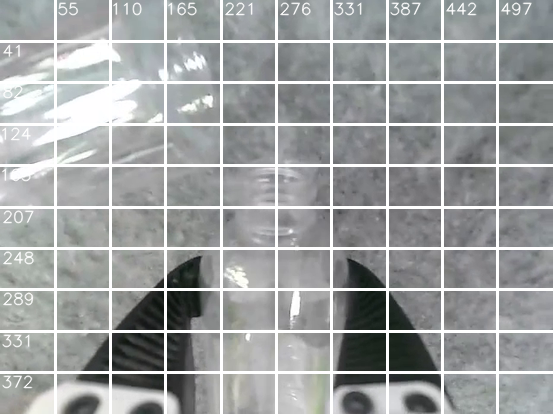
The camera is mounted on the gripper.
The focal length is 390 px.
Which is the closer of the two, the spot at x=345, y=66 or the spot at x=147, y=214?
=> spot at x=345, y=66
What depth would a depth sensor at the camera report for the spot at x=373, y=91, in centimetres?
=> 10.6
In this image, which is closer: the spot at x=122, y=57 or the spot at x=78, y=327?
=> spot at x=122, y=57
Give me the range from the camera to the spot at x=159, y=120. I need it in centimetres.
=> 11.6
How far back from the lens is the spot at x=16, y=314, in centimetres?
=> 15.9
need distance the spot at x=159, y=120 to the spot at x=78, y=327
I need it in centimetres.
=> 9.8
